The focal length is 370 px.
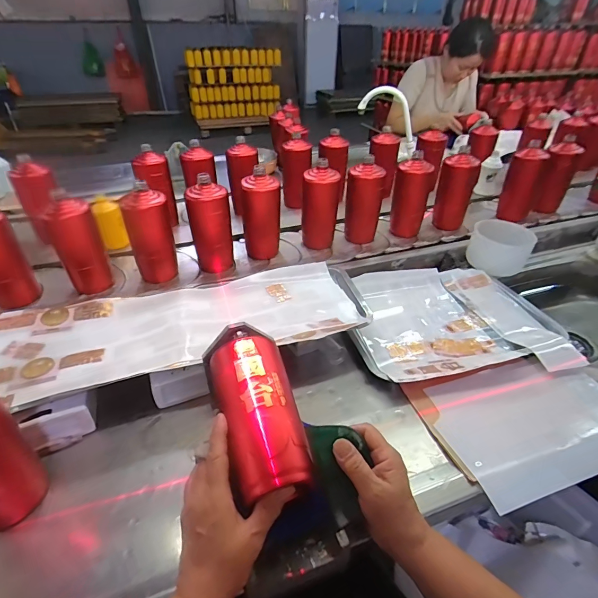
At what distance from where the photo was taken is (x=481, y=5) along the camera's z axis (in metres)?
2.136

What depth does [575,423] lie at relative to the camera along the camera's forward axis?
0.497 meters

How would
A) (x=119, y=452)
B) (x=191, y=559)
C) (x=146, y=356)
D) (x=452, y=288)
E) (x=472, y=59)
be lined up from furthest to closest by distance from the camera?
(x=472, y=59) > (x=452, y=288) > (x=146, y=356) > (x=119, y=452) > (x=191, y=559)

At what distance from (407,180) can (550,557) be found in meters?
0.918

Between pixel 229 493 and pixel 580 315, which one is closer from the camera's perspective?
pixel 229 493

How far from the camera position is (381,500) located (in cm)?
33.9

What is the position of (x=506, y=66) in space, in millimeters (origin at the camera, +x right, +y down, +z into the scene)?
(930, -1047, 1640)

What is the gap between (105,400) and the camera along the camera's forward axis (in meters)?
0.536

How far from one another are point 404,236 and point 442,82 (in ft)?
3.552

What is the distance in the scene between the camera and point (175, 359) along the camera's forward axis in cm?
52.3

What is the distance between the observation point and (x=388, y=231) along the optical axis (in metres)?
0.944

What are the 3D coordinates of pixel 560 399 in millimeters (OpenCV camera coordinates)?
(371, 143, 518)

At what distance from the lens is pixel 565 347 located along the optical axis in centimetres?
58.3

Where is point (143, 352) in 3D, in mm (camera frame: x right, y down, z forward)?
(-228, 79, 537)

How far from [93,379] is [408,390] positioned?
1.450 ft

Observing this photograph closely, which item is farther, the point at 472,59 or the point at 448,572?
the point at 472,59

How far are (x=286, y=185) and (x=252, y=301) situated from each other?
1.632 feet

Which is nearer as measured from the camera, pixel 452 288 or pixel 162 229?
pixel 162 229

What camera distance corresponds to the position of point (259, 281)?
70.0 cm

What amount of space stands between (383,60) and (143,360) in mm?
2622

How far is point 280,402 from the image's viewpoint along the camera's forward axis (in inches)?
14.93

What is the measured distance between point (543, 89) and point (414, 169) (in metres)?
1.437

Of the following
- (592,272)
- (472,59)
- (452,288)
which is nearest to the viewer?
(452,288)
